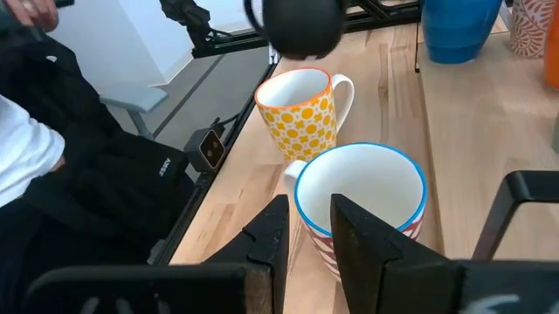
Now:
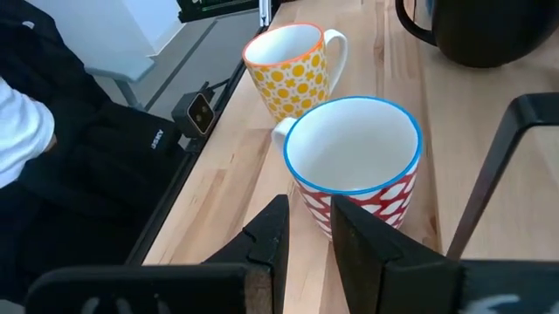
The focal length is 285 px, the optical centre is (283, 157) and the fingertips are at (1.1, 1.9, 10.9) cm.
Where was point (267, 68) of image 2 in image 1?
[278, 110]
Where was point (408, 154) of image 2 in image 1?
[414, 202]
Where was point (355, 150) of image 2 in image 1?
[362, 193]
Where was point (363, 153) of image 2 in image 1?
[371, 195]
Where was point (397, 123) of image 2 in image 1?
[404, 171]
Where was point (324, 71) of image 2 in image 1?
[331, 113]
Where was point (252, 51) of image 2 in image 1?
[264, 95]
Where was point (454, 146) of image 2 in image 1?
[459, 190]
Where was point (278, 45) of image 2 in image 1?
[288, 89]
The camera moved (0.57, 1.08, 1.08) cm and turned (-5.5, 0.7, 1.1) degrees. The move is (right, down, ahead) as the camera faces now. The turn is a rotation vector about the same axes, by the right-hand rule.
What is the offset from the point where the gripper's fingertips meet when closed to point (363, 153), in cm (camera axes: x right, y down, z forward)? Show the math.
Same point in image 1: (371, 195)
Lens distortion: small
Corrected for the turn = (371, 195) rotated by (5.5, -0.7, -1.1) degrees = (367, 166)
Parallax in y = 166 - 153 = 13 px
Pixels from centre = 166 - 157 = 9 px
Depth = (focal length * move down - pixels from centre * move ahead) / parallax = (285 * 1.08 - 9 * 1.08) / 13 = (307.8 - 9.72) / 13 = 298.08 / 13 = 22.9 cm
Right of the camera = (x - centre x) * depth / focal length = (363 - 283) * 22.9 / 285 = 6.4 cm
Down from the camera = (y - centre y) * depth / focal length = (153 - 157) * 22.9 / 285 = -0.3 cm
Offset = (right, down, depth) - fingertips = (6.4, -0.3, 22.9) - (1.1, 1.9, 10.9) = (5.3, -2.2, 12.0) cm
Between the fingers? no
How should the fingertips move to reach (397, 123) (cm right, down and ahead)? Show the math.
Same point in image 1: (404, 171)
Lens distortion: small
Corrected for the turn = (404, 171) rotated by (5.5, -0.7, -1.1) degrees = (400, 141)
Parallax in y = 141 - 123 = 18 px
Pixels from centre = 141 - 157 = -16 px
Depth = (focal length * move down - pixels from centre * move ahead) / parallax = (285 * 1.08 - (-16) * 1.08) / 18 = (307.8 - (-17.28)) / 18 = 325.08 / 18 = 18.1 cm
Right of the camera = (x - centre x) * depth / focal length = (397 - 283) * 18.1 / 285 = 7.2 cm
Down from the camera = (y - centre y) * depth / focal length = (123 - 157) * 18.1 / 285 = -2.2 cm
Offset = (right, down, depth) - fingertips = (7.2, -2.2, 18.1) - (1.1, 1.9, 10.9) = (6.1, -4.1, 7.2) cm
Between the fingers? no
